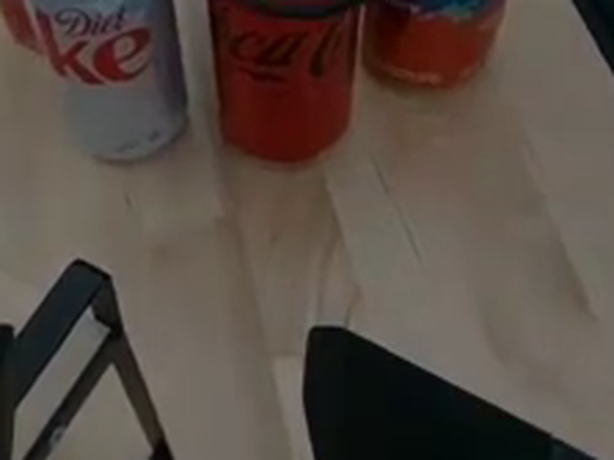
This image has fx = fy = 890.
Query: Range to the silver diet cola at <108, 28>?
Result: 14.4 in.
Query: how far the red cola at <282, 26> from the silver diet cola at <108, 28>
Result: 2.8 in.
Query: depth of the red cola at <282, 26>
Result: 14.5 in.
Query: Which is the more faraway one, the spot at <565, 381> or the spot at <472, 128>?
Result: The spot at <472, 128>.
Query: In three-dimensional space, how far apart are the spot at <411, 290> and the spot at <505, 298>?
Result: 1.5 in.
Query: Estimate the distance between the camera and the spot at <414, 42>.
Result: 17.5 in.
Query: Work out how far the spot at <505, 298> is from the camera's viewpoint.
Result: 16.7 in.
